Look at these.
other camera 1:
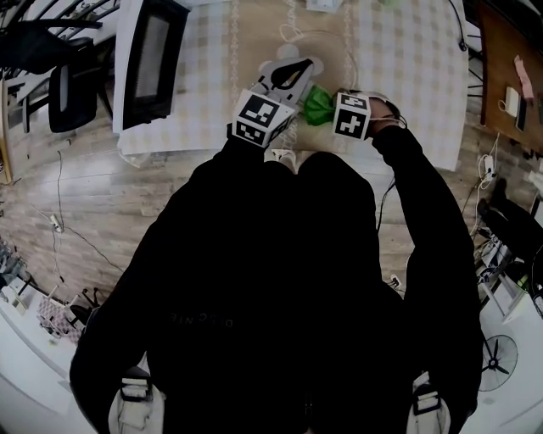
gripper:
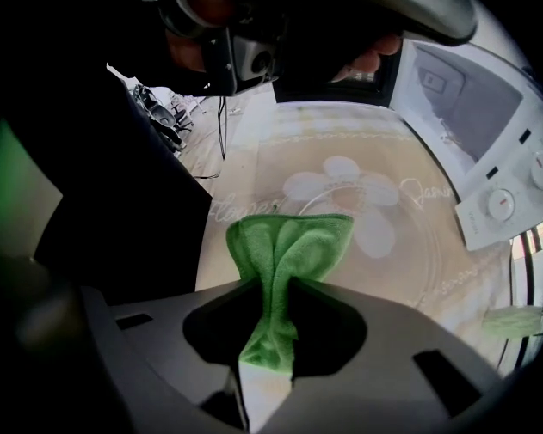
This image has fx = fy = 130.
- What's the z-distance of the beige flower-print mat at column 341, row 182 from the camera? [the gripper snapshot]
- Approximately 7.2 inches
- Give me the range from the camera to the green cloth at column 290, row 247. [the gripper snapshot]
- Approximately 4.3 inches
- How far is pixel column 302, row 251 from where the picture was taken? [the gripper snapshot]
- Approximately 4.1 inches
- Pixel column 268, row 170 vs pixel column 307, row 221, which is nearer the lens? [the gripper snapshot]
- Pixel column 307, row 221
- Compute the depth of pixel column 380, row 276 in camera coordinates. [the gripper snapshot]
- Approximately 4.7 inches
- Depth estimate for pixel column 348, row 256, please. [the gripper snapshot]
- Approximately 5.5 inches
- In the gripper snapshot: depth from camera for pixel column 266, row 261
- Approximately 4.2 inches
